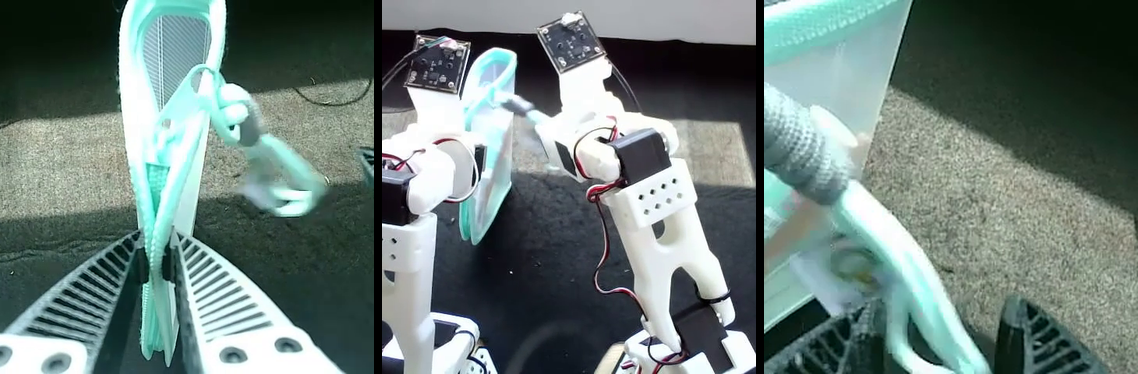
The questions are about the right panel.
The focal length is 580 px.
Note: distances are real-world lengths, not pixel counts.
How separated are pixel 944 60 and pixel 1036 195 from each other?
106 mm

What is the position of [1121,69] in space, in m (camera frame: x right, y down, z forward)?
(0.109, -0.074, 0.381)

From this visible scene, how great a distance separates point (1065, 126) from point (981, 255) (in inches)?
3.91

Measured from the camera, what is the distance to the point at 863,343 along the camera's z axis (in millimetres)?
109

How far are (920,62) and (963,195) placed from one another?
9.4 cm

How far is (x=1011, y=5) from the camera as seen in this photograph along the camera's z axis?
1.291ft

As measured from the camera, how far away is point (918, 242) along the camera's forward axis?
12.99 inches

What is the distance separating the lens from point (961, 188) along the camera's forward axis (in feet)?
1.127

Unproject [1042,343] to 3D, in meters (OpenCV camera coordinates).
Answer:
(0.018, 0.031, 0.113)

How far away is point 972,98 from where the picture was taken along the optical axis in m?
0.367

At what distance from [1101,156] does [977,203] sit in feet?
0.270

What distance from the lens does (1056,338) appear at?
0.370ft

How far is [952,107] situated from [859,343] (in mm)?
267

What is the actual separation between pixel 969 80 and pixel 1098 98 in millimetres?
82

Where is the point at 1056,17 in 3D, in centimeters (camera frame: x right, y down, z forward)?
(6.9, -11.1, 39.3)

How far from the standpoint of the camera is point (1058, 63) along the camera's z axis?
0.380 m

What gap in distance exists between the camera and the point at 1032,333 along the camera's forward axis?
11.7 cm

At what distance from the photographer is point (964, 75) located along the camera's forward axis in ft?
1.222
